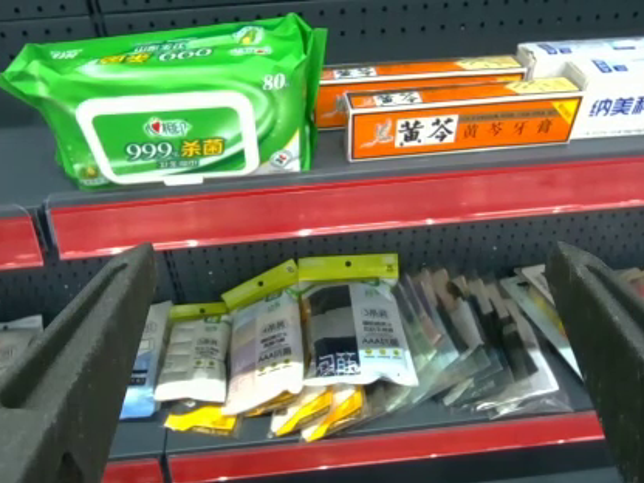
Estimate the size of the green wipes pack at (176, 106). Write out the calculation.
Actual size ~ 18.5 cm
Edge pixels: (47, 122), (316, 90)
Apparent size = sqrt((316 - 47)**2 + (122 - 90)**2) = 271 px
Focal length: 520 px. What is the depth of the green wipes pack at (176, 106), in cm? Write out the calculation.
Distance from the camera = focal length * actual size / apparent size = 520 * 18.5 / 271 = 35.5 cm
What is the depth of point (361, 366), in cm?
65.5
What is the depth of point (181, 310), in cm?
82.0
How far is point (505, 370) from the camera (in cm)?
71.2
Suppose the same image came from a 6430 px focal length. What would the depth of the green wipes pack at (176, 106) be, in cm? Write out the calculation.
Distance from the camera = focal length * actual size / apparent size = 6430 * 18.5 / 271 = 438.9 cm
